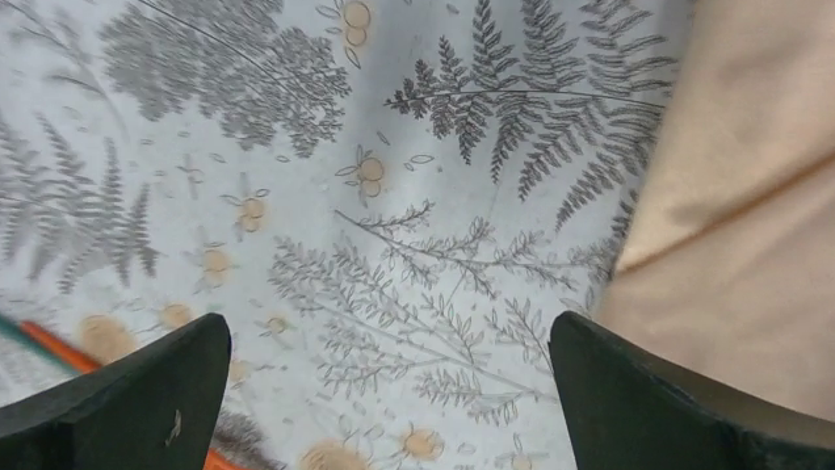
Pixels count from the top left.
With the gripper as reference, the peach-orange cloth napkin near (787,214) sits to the right.
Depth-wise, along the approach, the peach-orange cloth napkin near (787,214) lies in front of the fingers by 4.3 centimeters.
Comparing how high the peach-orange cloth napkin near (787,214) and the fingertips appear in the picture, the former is higher.
